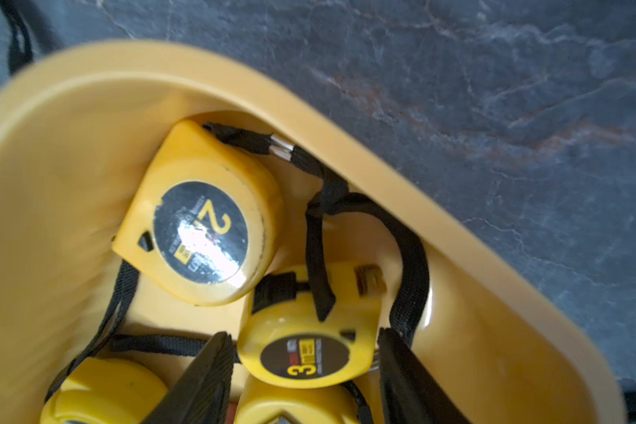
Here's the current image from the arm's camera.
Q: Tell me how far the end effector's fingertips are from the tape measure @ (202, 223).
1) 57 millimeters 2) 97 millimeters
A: 1) 57 millimeters
